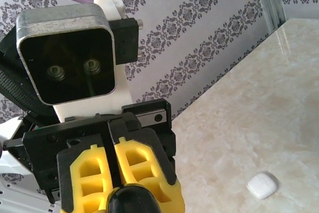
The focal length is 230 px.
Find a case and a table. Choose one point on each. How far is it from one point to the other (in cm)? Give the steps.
Case: at (261, 184), depth ≈ 42.3 cm
Table: at (258, 103), depth ≈ 57.2 cm
Difference across the image ≈ 19.0 cm
Depth difference = 57.2 - 42.3 = 14.9 cm
Distance = sqrt(difference across the image^2 + depth difference^2) = sqrt(19.0^2 + 14.9^2) = 24.1 cm
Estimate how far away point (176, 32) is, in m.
0.68
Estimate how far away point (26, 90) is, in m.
0.18
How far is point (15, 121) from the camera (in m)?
0.29
